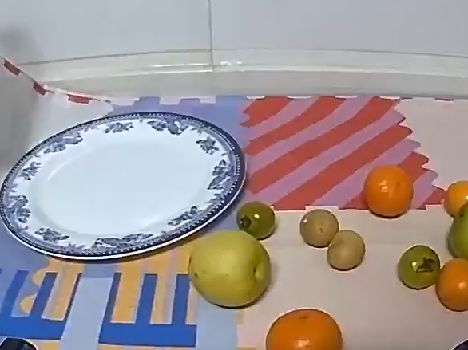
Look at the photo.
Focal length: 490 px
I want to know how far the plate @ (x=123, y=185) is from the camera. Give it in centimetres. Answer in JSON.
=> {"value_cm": 42.8}
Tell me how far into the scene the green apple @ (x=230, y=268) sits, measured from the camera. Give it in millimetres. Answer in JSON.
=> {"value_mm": 292}
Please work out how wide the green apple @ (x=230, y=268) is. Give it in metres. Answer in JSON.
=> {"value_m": 0.051}
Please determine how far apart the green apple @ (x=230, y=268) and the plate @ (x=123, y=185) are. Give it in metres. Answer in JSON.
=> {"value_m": 0.177}
